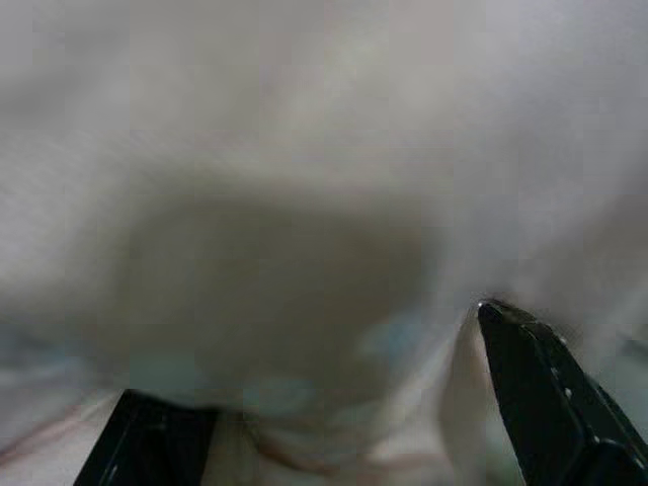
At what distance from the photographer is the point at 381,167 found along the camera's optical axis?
0.064m

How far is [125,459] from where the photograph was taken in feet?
0.207

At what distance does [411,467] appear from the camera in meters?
0.110

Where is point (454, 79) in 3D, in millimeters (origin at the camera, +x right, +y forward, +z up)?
(19, 62, 24)

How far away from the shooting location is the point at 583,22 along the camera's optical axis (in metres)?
0.062

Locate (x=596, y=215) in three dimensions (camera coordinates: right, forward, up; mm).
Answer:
(57, 87, 6)

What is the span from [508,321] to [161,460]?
0.229 ft

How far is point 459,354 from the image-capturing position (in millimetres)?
100

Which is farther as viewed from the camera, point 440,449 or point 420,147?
point 440,449

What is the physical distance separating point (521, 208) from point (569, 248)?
0.84 inches

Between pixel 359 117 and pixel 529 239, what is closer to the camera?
pixel 359 117

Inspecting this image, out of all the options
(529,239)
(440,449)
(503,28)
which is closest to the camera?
(503,28)

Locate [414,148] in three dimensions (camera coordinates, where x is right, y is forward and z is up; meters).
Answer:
(0.014, 0.064, 0.015)

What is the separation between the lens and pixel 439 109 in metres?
0.063

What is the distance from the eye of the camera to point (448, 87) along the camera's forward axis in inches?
2.43

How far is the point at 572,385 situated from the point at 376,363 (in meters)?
0.036

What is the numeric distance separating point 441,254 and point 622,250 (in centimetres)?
4.9

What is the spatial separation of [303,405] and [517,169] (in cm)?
6.1

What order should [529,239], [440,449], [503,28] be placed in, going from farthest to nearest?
1. [440,449]
2. [529,239]
3. [503,28]

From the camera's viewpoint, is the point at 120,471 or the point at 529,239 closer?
the point at 120,471

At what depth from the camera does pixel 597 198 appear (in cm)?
8.4

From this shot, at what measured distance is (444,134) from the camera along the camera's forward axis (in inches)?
2.53
